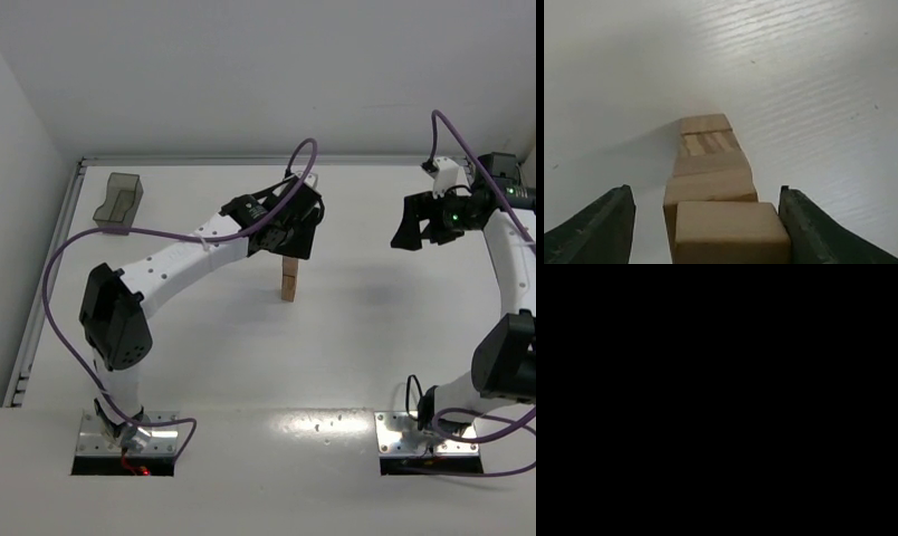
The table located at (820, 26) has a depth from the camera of 32 centimetres.
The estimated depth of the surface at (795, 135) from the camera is 33 centimetres.
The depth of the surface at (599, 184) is 33 centimetres.
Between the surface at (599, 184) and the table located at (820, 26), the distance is 18 centimetres.
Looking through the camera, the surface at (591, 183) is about 33 centimetres away.
